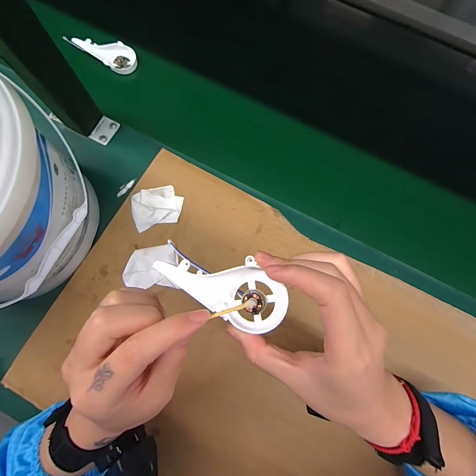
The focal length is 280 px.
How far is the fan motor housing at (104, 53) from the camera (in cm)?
43.6
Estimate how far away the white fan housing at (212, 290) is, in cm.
19.2
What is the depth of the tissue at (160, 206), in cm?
37.2
